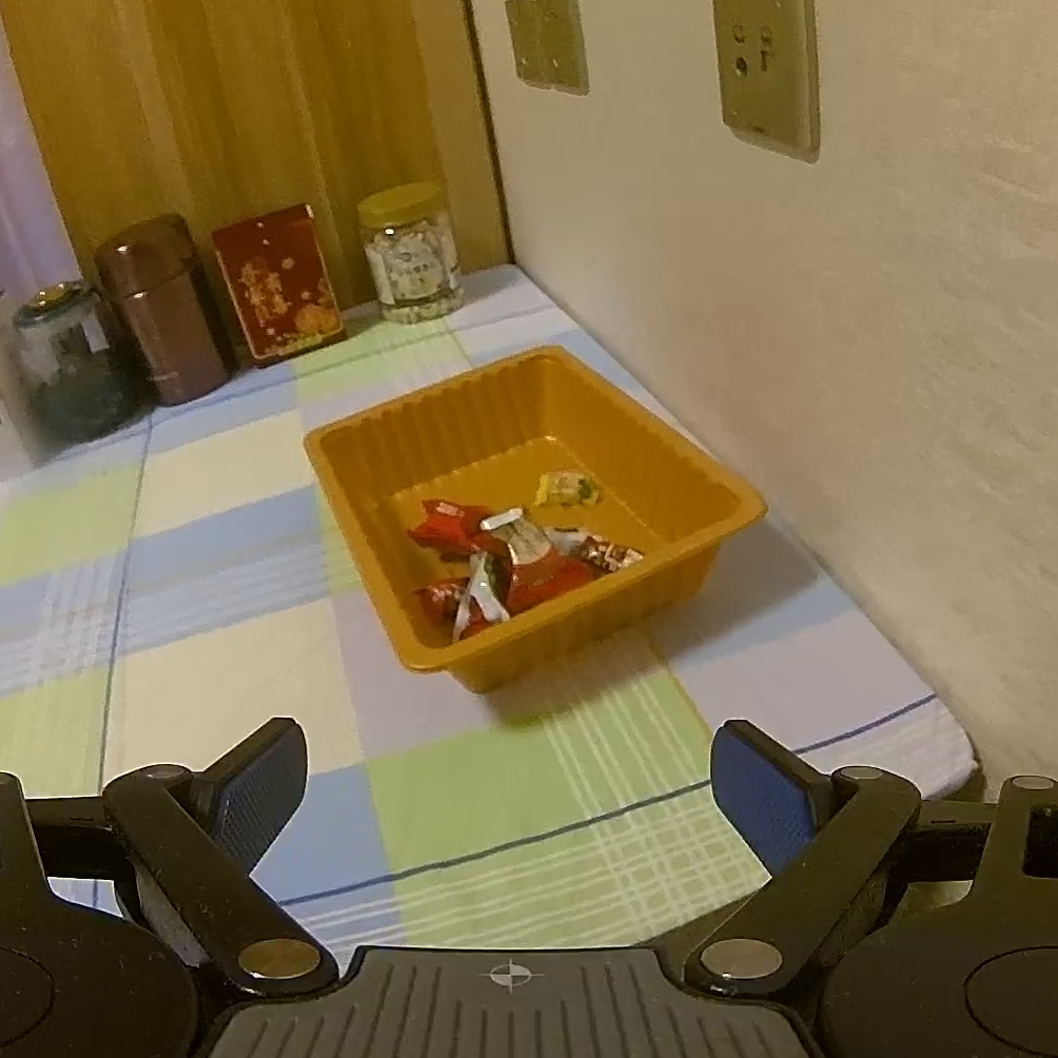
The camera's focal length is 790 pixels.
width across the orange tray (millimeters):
216
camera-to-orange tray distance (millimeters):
607
